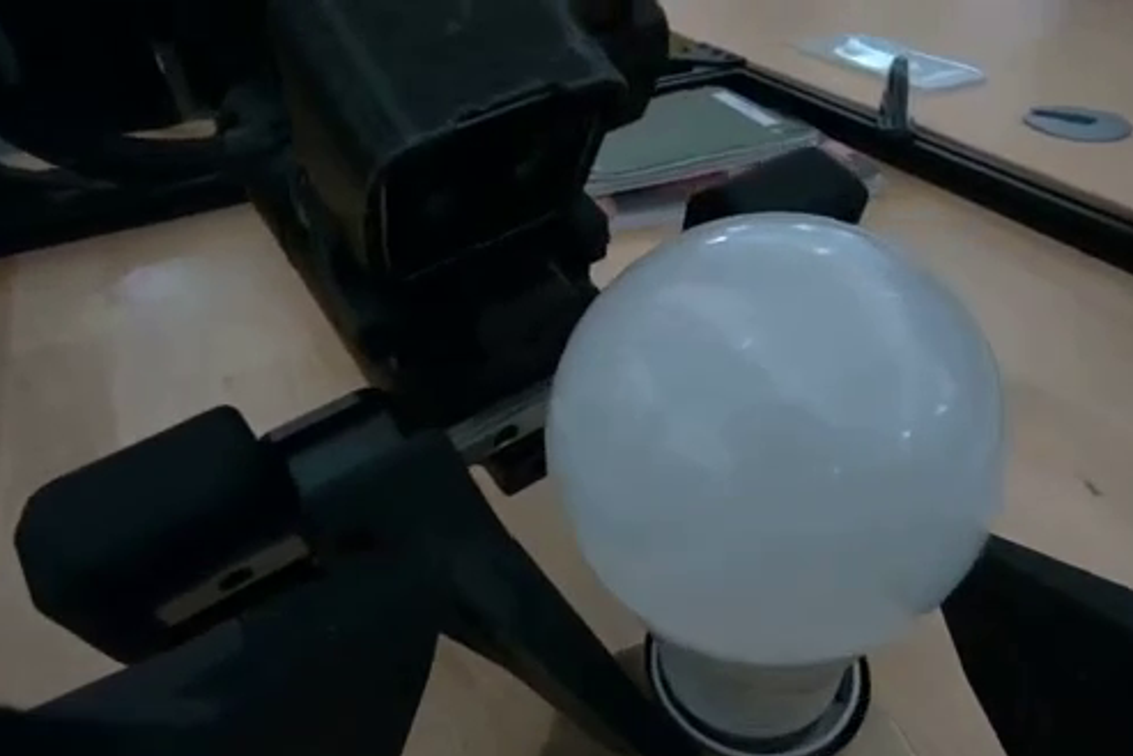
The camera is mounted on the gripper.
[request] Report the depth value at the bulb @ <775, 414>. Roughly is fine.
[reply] Estimated at 8 centimetres.
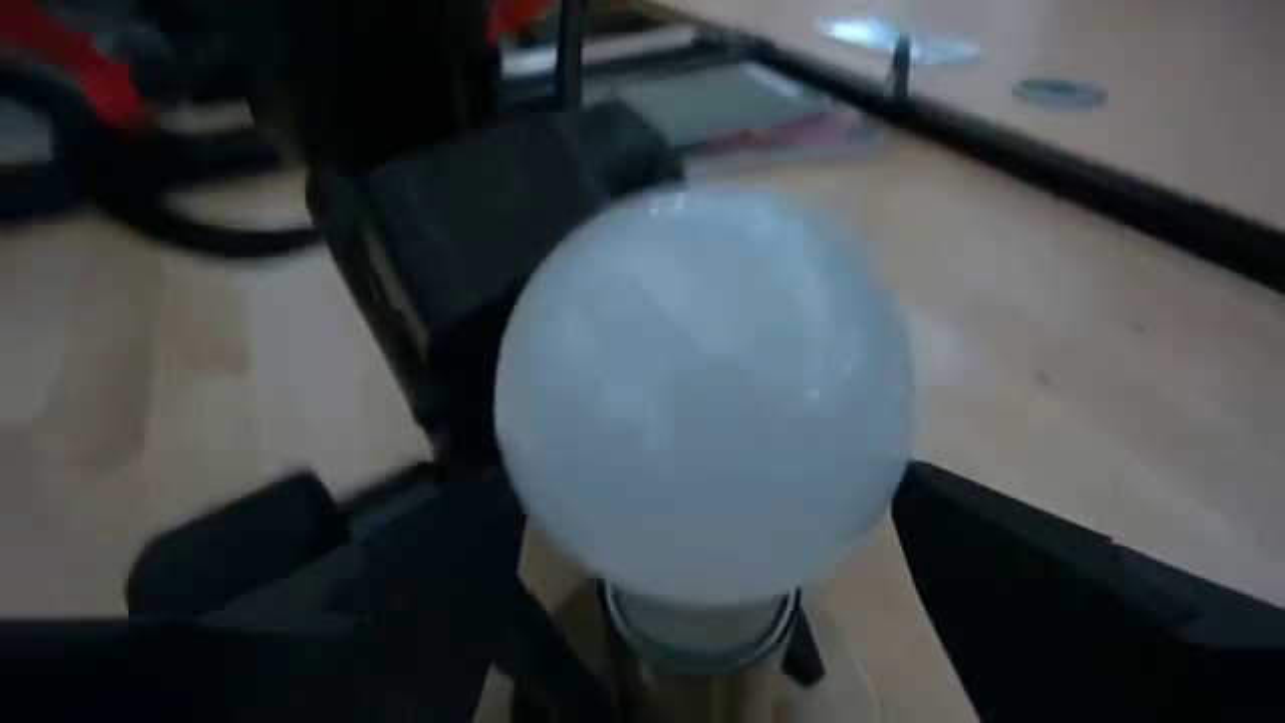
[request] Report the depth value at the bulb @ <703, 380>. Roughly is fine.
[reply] Estimated at 8 centimetres.
